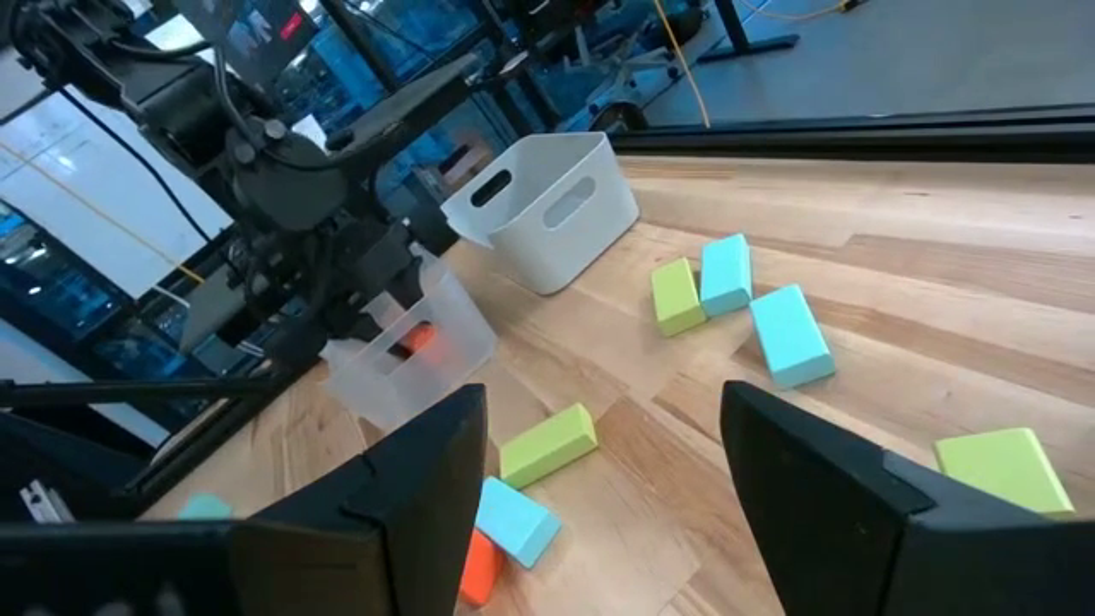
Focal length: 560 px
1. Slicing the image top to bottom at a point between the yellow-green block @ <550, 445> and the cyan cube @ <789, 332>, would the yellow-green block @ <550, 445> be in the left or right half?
left
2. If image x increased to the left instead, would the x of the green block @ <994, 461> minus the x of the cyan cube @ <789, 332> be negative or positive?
negative
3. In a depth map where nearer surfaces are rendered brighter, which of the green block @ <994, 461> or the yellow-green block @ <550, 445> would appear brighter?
the green block
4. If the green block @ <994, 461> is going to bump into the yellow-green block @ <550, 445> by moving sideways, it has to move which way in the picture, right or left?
left
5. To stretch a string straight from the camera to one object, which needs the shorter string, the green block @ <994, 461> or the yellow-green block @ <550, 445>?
the green block
